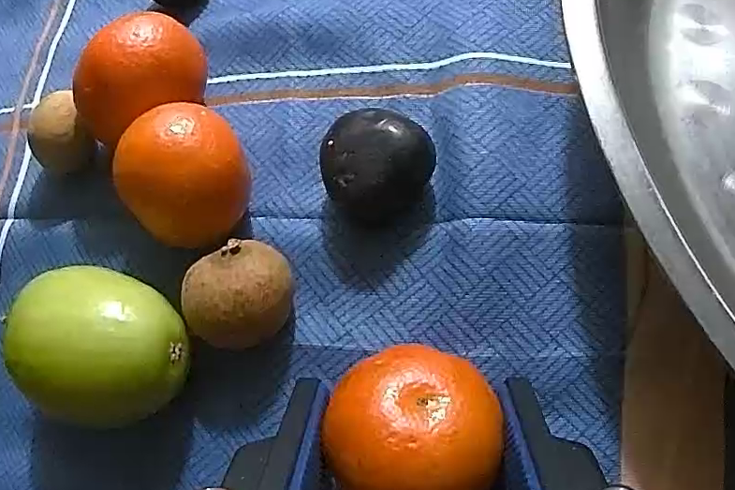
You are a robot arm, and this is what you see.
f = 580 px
[request] Which way, left or right, should the dark plum be dragged across the image to reach the steel tray at (607, 54)? Format: JSON
[reply] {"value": "right"}
[request] Is the dark plum narrow enough to fit between gripper fingers that open to 4cm? Format: JSON
[reply] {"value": true}
[request] Up or down: where is the steel tray at (607, 54) in the image relative to the dark plum? Format: JSON
[reply] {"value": "up"}
